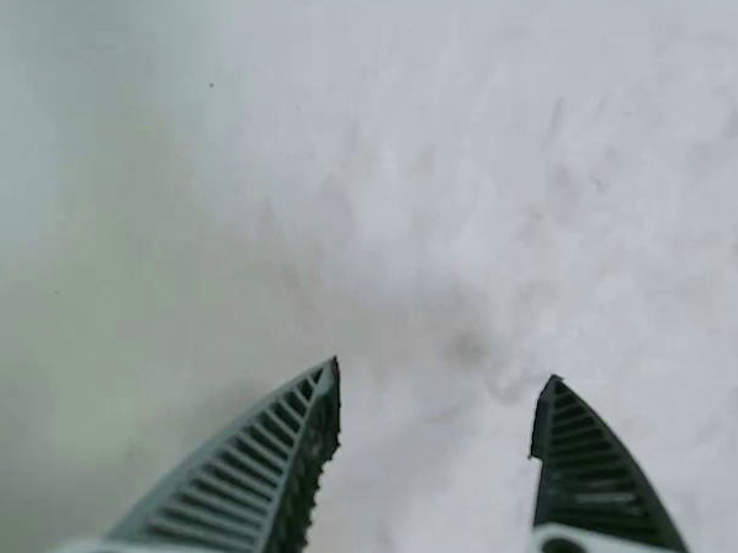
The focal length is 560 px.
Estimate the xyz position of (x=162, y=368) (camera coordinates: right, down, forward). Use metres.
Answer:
(-0.055, 0.025, 0.150)

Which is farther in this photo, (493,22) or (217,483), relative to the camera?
(493,22)

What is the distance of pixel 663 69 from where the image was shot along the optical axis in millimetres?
136

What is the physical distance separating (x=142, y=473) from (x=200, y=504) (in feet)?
0.264

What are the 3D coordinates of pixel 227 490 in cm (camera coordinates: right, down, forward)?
(-2.2, 3.3, 8.6)

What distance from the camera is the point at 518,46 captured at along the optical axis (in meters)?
0.138

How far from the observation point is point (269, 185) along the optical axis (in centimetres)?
14.6

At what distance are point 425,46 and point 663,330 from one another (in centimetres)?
9.1

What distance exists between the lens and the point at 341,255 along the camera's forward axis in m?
0.144

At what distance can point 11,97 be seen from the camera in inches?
5.88

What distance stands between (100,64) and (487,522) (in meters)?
0.156

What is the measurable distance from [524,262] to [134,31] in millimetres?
118

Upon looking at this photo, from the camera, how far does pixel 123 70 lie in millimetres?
148

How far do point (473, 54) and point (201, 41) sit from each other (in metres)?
0.070

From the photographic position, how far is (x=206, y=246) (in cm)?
14.8

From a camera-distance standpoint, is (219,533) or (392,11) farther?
(392,11)

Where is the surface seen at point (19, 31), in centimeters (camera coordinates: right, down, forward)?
(-9.4, -6.6, 14.9)

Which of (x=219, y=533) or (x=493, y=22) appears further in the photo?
(x=493, y=22)

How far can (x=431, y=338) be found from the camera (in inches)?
5.62

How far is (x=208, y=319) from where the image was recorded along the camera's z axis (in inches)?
5.83

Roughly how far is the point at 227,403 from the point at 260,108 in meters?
0.078
